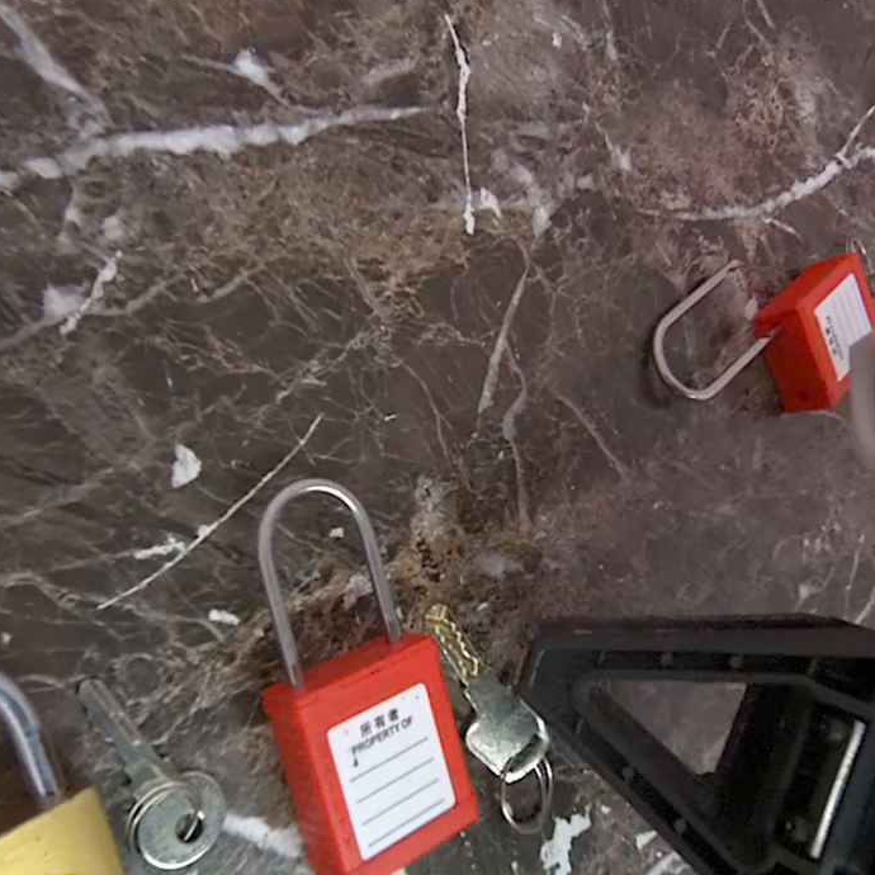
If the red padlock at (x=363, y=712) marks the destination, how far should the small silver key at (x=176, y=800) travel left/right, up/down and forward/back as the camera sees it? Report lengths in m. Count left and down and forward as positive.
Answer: -0.040, -0.017, +0.007
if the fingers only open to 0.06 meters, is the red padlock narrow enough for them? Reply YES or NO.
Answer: YES
